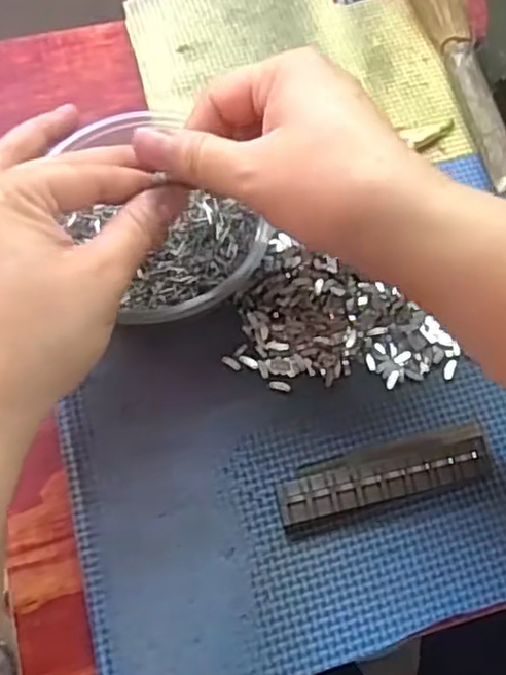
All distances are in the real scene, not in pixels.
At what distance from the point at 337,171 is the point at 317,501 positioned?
14.6cm

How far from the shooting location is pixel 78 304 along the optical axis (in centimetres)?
26.5

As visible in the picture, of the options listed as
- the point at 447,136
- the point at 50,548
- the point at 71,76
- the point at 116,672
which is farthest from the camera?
the point at 71,76

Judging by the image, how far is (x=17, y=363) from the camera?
247 mm

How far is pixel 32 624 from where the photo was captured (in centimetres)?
32.1

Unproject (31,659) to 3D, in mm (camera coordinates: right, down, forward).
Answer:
(-94, 140, 316)

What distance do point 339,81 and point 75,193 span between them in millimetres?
108

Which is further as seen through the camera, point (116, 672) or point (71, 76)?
point (71, 76)

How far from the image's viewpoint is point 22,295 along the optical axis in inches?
9.97

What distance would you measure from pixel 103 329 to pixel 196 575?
119 mm

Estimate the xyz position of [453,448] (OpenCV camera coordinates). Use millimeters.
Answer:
(93, 52, 320)

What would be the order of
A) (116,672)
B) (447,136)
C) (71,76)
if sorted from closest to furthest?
(116,672) → (447,136) → (71,76)

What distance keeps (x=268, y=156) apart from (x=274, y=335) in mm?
116

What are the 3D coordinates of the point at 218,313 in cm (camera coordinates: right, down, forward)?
(-1.6, -1.1, 36.6)

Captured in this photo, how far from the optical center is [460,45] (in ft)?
1.391

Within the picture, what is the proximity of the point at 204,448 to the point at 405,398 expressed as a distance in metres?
0.100

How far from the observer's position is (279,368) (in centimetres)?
35.1

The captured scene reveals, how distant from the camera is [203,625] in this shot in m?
0.305

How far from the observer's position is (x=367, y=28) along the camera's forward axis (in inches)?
17.81

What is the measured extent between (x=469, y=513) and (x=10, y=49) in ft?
1.278

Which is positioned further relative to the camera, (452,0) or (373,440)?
(452,0)

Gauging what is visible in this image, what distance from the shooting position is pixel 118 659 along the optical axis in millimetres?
304

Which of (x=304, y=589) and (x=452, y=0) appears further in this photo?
(x=452, y=0)
